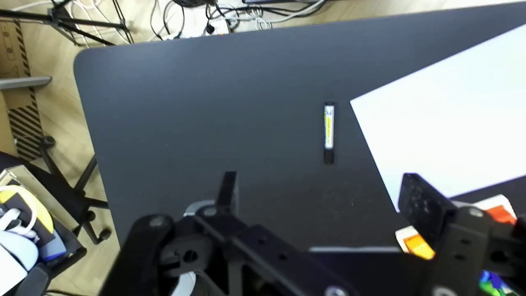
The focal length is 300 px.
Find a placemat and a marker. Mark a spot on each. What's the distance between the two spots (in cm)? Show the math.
Placemat: at (447, 115), depth: about 55.3 cm
Marker: at (328, 131), depth: about 58.9 cm
Offset in the image plane: about 21.2 cm
Depth offset = 58.9 - 55.3 = 3.6 cm
Straight-line distance = sqrt(offset in the image plane^2 + depth offset^2) = sqrt(21.2^2 + 3.6^2) = 21.5 cm
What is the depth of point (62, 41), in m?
1.609
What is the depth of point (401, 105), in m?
0.563
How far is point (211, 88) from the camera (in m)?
0.627
